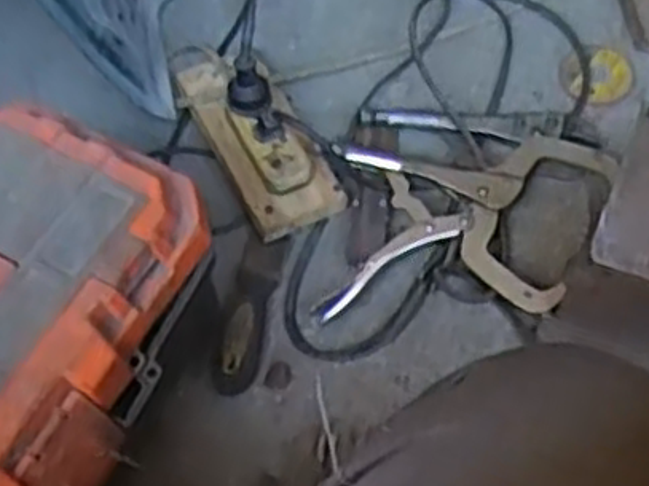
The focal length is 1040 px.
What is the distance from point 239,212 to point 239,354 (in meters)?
0.134

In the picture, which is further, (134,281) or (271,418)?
(271,418)

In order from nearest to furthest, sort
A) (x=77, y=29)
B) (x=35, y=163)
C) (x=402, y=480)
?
(x=402, y=480), (x=35, y=163), (x=77, y=29)

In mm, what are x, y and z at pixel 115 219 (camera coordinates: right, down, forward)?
(-138, -16, 693)

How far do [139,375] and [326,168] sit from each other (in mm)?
294

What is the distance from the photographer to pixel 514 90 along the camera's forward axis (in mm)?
965

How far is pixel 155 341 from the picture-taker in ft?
2.334

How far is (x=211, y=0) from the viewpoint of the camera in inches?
41.75

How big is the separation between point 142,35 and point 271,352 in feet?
1.091

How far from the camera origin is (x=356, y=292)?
2.842ft

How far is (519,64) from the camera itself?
980 mm

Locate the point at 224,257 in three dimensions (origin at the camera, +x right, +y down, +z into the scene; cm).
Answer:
(-8.6, 1.2, 90.0)

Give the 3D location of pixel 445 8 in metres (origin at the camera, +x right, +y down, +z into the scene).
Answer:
(0.120, -0.232, 1.016)

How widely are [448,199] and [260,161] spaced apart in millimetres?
169

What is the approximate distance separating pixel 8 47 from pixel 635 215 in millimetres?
674

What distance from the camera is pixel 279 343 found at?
864 millimetres

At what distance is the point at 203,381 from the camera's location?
84.8cm

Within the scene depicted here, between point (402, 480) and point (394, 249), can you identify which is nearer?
point (402, 480)

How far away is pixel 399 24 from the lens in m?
1.022

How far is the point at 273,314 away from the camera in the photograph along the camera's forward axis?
2.858ft

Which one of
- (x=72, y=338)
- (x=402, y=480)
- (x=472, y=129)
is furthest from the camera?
(x=472, y=129)

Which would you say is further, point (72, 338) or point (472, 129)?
point (472, 129)

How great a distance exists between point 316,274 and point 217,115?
179 millimetres
